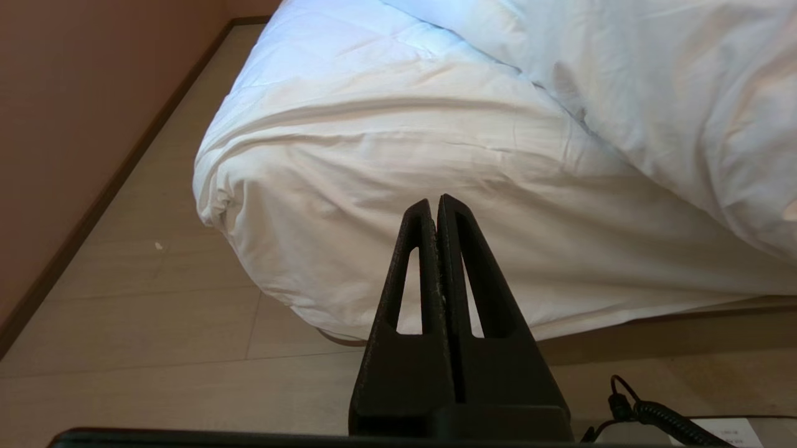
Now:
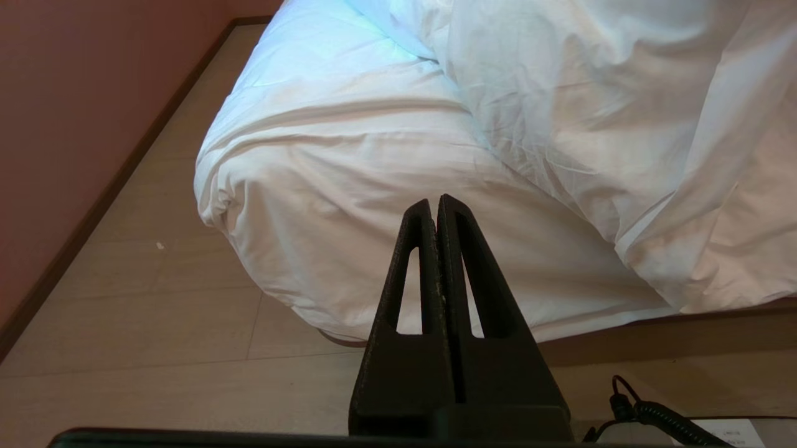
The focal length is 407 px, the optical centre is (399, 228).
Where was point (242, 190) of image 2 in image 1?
[241, 190]
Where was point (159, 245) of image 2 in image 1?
[158, 245]
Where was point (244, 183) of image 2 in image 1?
[243, 182]
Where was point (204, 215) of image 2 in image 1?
[203, 215]
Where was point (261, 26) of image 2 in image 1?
[260, 26]
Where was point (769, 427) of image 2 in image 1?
[767, 426]
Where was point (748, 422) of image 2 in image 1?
[746, 421]
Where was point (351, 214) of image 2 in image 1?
[350, 214]
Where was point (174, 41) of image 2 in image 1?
[172, 41]
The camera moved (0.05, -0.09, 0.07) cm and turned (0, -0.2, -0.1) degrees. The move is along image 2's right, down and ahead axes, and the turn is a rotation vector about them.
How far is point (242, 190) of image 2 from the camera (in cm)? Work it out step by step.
In image 1: (241, 190)
Lens distortion: small
Corrected for the turn = (241, 190) rotated by (0, 0.2, 0.1) degrees = (243, 190)
Disparity in x = 243 - 242 = 1 px, too small to triangulate
Depth by eye ≈ 43.6 cm
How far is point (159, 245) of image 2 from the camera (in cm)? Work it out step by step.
In image 1: (158, 245)
Lens distortion: small
Corrected for the turn = (158, 245) rotated by (0, 0.2, 0.1) degrees = (160, 245)
Disparity in x = 160 - 159 = 1 px, too small to triangulate
Depth by eye ≈ 113.9 cm
